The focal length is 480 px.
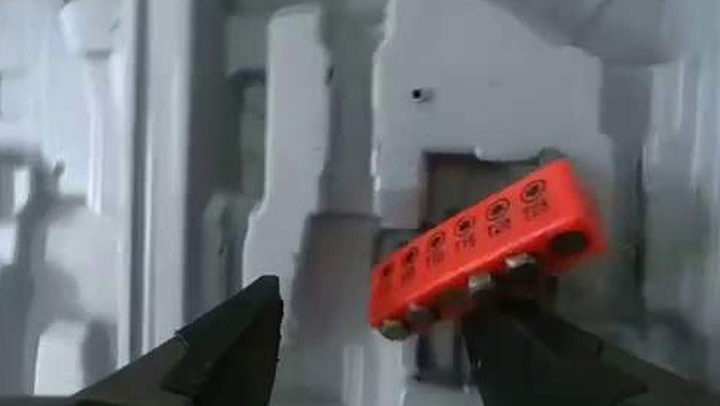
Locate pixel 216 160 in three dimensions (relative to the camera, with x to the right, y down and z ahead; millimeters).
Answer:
(-39, -11, 126)

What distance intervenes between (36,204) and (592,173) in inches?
6.16

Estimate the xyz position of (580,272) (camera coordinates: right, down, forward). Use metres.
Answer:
(0.047, 0.015, 0.106)

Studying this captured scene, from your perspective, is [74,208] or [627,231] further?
[74,208]

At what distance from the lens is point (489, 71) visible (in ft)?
0.352

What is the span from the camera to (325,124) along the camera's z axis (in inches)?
4.51

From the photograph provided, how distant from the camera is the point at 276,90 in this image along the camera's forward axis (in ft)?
0.383

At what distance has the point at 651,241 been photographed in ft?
0.345

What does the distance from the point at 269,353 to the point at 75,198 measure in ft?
0.305

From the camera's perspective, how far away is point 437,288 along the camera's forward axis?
0.307 feet

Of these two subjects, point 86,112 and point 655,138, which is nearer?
point 655,138

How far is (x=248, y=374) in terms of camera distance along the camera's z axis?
0.247ft

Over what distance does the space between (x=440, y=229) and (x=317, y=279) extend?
3.5cm

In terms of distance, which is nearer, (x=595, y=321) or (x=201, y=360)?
(x=201, y=360)

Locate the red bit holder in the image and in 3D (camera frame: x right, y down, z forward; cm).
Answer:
(484, 266), at (2.2, 1.2, 8.8)

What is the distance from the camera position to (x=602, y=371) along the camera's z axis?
0.066 meters

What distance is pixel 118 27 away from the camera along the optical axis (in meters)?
0.128

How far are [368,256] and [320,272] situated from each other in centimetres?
1.3
